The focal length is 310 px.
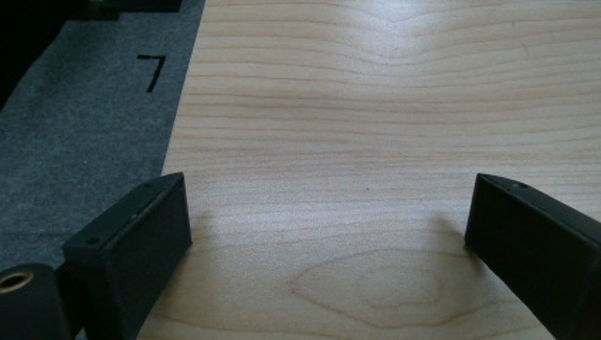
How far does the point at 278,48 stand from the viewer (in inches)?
5.86

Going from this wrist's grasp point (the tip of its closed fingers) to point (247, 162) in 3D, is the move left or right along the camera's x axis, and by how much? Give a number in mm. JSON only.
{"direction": "left", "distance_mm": 30}

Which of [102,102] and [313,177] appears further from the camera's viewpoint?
[102,102]

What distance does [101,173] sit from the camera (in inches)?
35.41

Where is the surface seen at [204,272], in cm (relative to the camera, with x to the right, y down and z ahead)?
(-3.2, 3.4, 10.1)

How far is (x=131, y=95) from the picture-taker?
40.67 inches

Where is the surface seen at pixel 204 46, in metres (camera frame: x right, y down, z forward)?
(-0.047, -0.061, 0.150)

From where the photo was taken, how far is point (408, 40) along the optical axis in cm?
15.2

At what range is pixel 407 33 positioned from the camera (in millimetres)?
154

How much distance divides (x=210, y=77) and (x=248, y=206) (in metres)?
0.067

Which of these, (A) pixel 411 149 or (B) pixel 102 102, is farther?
(B) pixel 102 102

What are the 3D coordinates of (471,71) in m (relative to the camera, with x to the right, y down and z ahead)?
(0.079, -0.046, 0.142)

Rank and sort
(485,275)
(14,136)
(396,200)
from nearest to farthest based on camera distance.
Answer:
(485,275) → (396,200) → (14,136)

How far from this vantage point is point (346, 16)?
0.160 m

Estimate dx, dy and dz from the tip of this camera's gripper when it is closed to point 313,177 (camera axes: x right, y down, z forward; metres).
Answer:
(-0.005, -0.005, 0.004)

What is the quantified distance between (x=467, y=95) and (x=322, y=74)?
0.065 metres

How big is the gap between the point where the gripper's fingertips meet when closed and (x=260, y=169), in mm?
27

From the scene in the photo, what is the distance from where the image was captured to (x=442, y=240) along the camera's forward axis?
0.349 ft

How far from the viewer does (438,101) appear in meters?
0.134

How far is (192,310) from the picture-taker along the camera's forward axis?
9.4 centimetres

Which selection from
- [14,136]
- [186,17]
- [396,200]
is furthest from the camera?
[186,17]

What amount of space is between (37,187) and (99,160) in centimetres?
17.8

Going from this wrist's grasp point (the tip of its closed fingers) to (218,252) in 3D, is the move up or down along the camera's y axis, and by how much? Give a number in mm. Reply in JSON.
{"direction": "down", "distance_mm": 21}

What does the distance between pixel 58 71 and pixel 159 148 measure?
53.3 centimetres

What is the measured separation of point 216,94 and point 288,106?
0.033 meters

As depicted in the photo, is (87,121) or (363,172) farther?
(87,121)

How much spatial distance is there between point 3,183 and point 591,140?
1241mm
